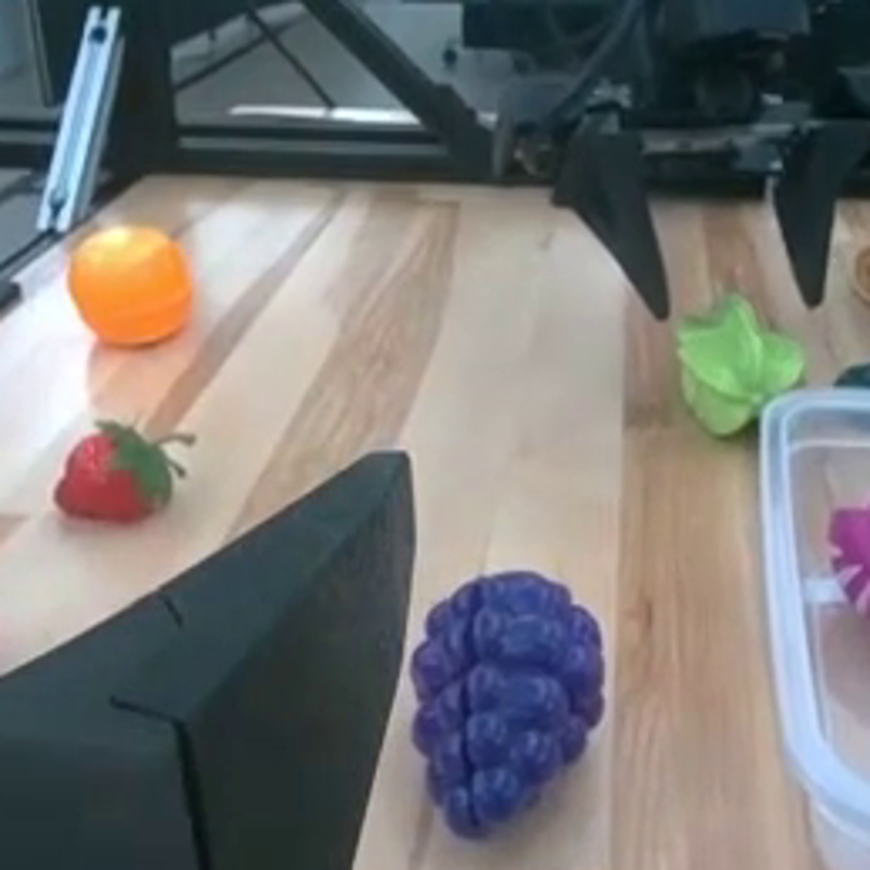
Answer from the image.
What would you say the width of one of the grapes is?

0.045 m

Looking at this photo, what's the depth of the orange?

0.485 m

